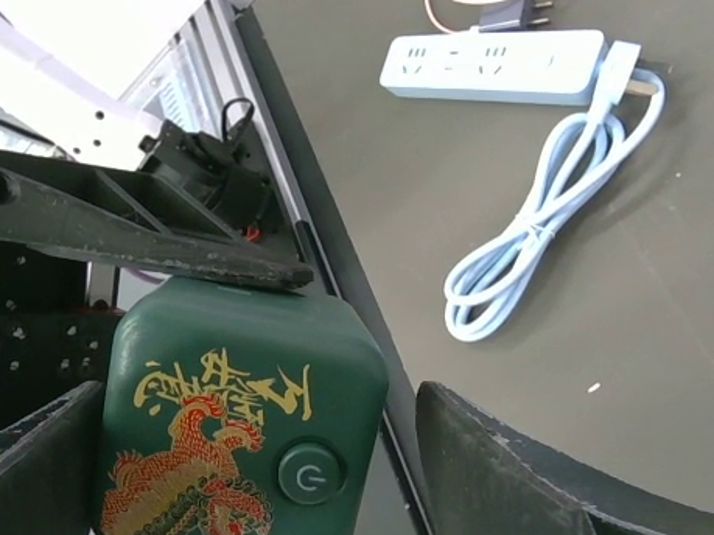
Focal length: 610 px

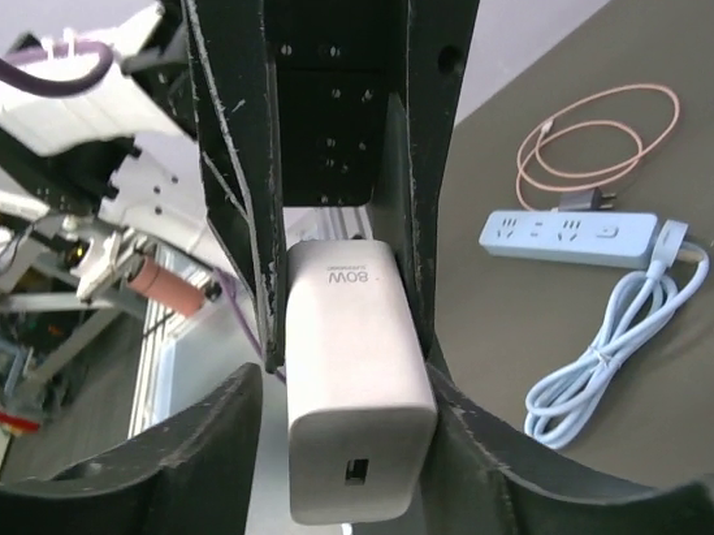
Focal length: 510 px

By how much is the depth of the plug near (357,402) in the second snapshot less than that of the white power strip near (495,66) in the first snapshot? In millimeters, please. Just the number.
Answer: 343
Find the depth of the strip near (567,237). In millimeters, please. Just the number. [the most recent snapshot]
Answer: 484
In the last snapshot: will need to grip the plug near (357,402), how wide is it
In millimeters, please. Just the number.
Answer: 30
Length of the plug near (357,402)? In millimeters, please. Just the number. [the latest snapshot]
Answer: 73
